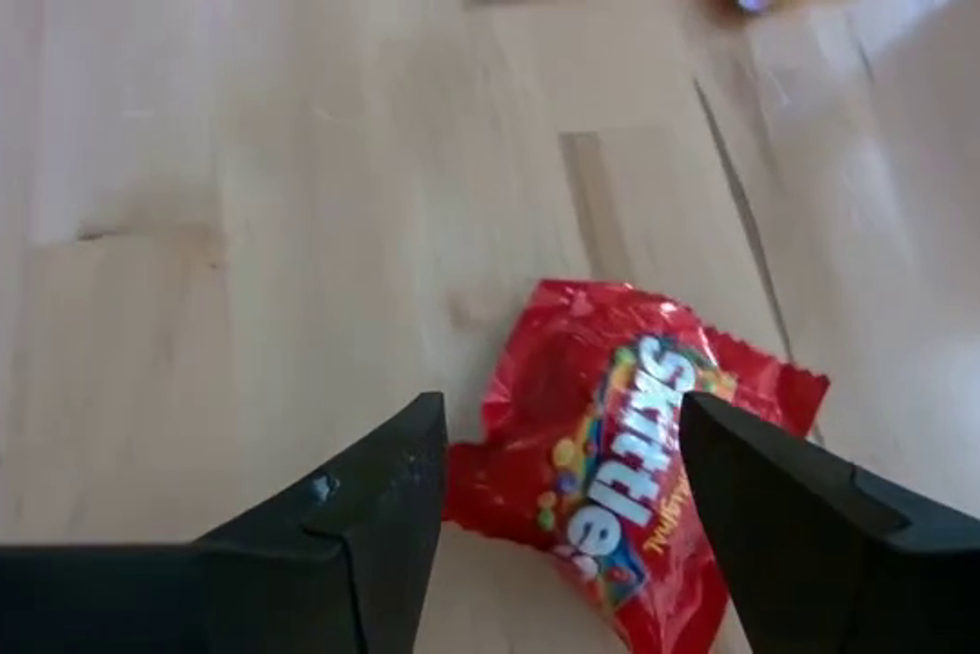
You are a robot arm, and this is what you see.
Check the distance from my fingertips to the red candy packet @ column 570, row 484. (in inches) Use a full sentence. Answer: The gap between the jaw tips and the red candy packet is about 0.6 inches.
